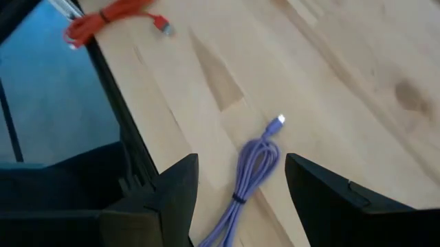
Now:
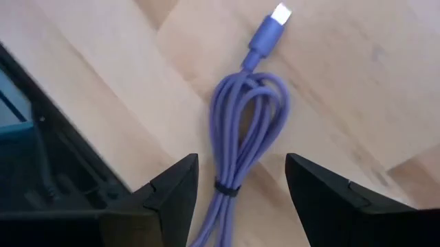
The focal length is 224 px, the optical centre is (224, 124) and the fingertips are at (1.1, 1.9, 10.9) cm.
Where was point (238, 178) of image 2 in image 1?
[247, 193]
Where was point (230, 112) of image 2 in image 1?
[251, 156]
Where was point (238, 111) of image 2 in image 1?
[255, 156]
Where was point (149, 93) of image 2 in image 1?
[206, 140]
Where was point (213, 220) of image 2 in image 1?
[226, 219]
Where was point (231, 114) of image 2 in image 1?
[251, 157]
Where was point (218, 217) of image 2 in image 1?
[229, 219]
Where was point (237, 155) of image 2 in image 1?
[249, 180]
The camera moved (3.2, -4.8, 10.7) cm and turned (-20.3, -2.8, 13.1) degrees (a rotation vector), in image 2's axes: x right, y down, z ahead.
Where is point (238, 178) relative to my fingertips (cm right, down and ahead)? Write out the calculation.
Same point in image 1: (247, 193)
Lens distortion: small
Corrected for the turn = (247, 193) rotated by (20.3, 2.8, -13.1) degrees = (263, 104)
Parallax in y = 104 - 178 = -74 px
Pixels from centre = 104 - 124 = -20 px
Depth = (focal length × move down - pixels from centre × move ahead) / parallax = (224 × (-4.8) - (-20) × 10.7) / (-74) = (-1075.2 - (-214)) / (-74) = -861.2 / (-74) = 11.6 cm
Right of the camera = (x - centre x) × depth / focal length = (238 - 224) × 11.6 / 224 = 0.7 cm
Down from the camera = (y - centre y) × depth / focal length = (178 - 124) × 11.6 / 224 = 2.8 cm
From the fingertips = (right, down, depth) - fingertips = (0.7, 2.8, 11.6) - (1.1, 1.9, 10.9) = (-0.4, 0.9, 0.7) cm
Would the fingertips close on that exact spot? maybe
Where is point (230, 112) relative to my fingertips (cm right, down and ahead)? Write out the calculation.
Same point in image 1: (251, 156)
Lens distortion: small
Corrected for the turn = (251, 156) rotated by (20.3, 2.8, -13.1) degrees = (260, 68)
Parallax in y = 68 - 112 = -44 px
Pixels from centre = 68 - 124 = -56 px
Depth = (focal length × move down - pixels from centre × move ahead) / parallax = (224 × (-4.8) - (-56) × 10.7) / (-44) = (-1075.2 - (-599.2)) / (-44) = -476 / (-44) = 10.8 cm
Right of the camera = (x - centre x) × depth / focal length = (230 - 224) × 10.8 / 224 = 0.3 cm
Down from the camera = (y - centre y) × depth / focal length = (112 - 124) × 10.8 / 224 = -0.6 cm
From the fingertips = (right, down, depth) - fingertips = (0.3, -0.6, 10.8) - (1.1, 1.9, 10.9) = (-0.8, -2.5, -0.1) cm
Would the fingertips close on that exact spot? no
